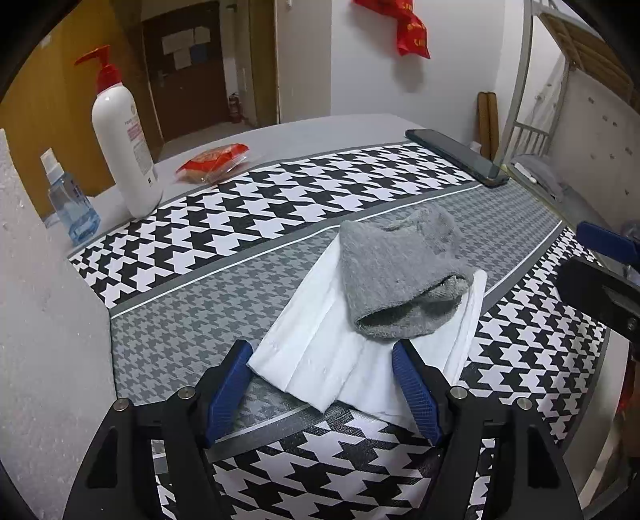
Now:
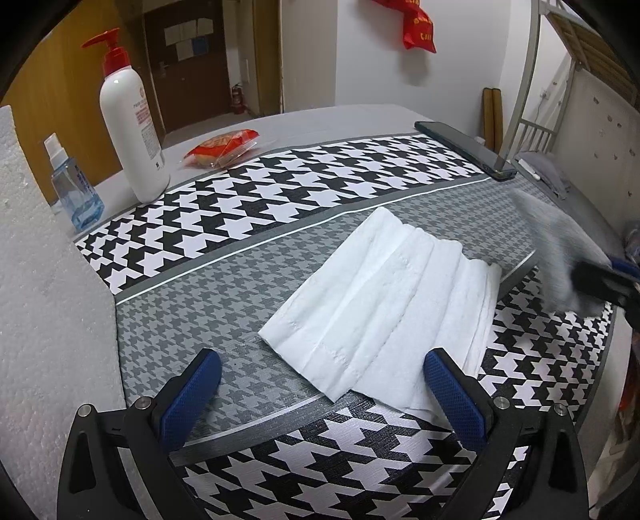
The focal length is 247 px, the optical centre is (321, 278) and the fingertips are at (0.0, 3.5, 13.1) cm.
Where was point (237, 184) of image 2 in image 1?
[226, 199]
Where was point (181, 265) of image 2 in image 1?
[171, 280]
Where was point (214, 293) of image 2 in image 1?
[201, 309]
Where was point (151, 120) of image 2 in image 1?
[143, 136]
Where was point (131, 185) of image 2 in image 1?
[125, 200]
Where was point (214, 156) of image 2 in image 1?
[204, 171]
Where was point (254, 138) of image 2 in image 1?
[243, 152]
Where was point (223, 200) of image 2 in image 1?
[212, 215]
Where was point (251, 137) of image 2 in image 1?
[241, 151]
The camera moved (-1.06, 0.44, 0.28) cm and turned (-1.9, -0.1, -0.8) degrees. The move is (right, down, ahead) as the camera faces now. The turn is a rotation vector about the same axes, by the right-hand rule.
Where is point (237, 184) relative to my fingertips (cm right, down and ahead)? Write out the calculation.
In image 1: (226, 199)
Lens distortion: too large to triangulate
Depth by eye ≈ 20.8 cm
Right of the camera ≈ -7.8 cm
Down from the camera ≈ -8.8 cm
From the fingertips = (right, down, depth) - fingertips = (-7.8, -8.8, 20.8) - (0.0, 3.5, 13.1) = (-7.8, -12.3, 7.7) cm
Between the fingers? no
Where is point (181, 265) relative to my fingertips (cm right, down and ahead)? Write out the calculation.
In image 1: (171, 280)
Lens distortion: too large to triangulate
Depth by eye ≈ 15.1 cm
Right of the camera ≈ -9.7 cm
Down from the camera ≈ -0.9 cm
From the fingertips = (right, down, depth) - fingertips = (-9.7, -0.9, 15.1) - (0.0, 3.5, 13.1) = (-9.7, -4.4, 2.0) cm
Between the fingers? no
